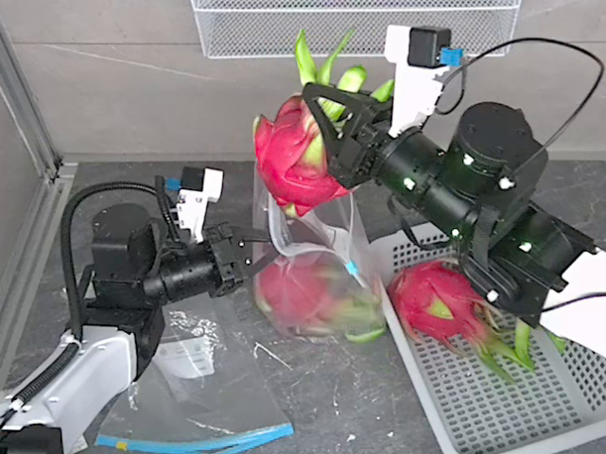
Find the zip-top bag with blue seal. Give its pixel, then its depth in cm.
(201, 393), 94.3 cm
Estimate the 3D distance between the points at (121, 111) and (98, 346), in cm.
67.5
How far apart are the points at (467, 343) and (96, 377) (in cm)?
55.9
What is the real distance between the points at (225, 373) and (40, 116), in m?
0.578
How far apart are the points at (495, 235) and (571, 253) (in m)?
0.062
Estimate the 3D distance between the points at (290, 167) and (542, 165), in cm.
25.1
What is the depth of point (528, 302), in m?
0.540
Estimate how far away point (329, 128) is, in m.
0.633
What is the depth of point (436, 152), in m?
0.593
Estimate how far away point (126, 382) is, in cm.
64.0
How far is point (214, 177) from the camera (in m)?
0.787
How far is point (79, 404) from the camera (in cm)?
54.0
